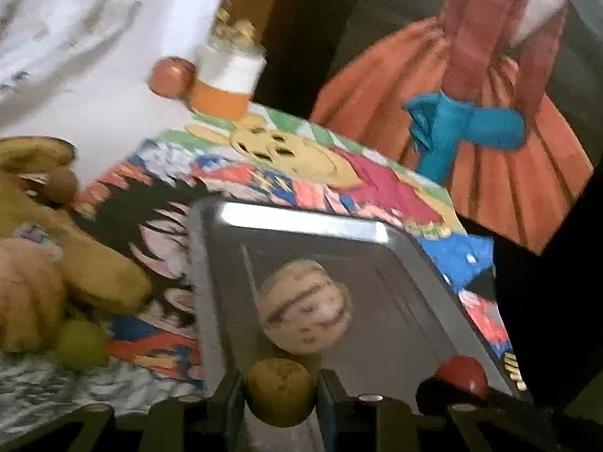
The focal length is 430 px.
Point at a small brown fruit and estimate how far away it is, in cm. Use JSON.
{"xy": [280, 386], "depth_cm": 13.1}
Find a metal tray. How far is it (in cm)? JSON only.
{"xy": [411, 321], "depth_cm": 30.5}
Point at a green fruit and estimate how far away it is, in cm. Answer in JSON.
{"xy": [81, 342], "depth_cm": 17.9}
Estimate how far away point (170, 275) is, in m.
0.266
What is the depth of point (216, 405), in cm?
11.0
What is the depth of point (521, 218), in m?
0.823
